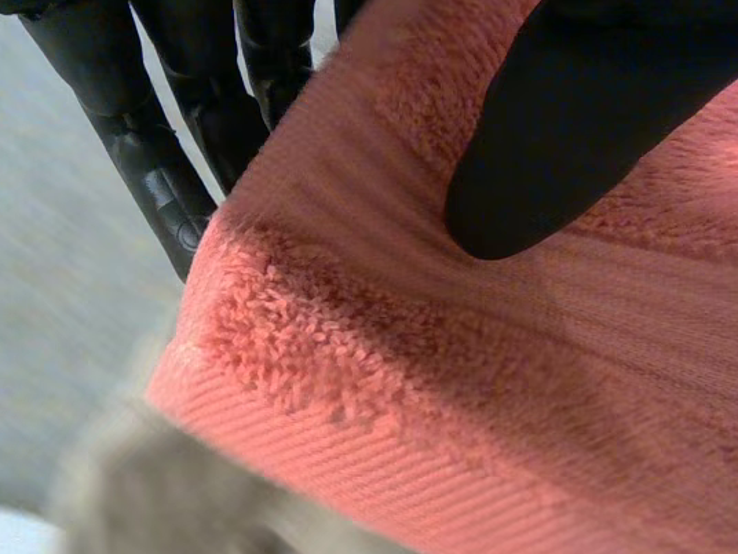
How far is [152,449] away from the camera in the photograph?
18.5 cm

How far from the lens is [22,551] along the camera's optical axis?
1.628ft

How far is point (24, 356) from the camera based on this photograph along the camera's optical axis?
52.0 cm

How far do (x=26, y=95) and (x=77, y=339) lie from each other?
24.1 cm

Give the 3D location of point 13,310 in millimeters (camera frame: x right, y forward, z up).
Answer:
(-347, 513, -33)

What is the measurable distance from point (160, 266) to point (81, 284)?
0.078m

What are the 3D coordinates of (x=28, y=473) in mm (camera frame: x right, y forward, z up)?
(-345, 530, -199)

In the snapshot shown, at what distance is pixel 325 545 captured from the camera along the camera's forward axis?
0.193m

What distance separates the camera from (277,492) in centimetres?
22.6

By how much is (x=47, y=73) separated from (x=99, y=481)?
1.573 feet

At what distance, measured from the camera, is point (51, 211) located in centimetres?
51.9

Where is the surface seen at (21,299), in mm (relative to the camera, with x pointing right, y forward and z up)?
(-340, 515, -22)

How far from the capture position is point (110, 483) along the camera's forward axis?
0.574ft

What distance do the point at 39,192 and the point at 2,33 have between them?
14.7 centimetres

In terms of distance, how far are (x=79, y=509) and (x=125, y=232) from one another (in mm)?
430

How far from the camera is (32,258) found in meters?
0.516

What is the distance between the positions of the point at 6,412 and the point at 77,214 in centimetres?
20.8

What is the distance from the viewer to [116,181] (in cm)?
54.2
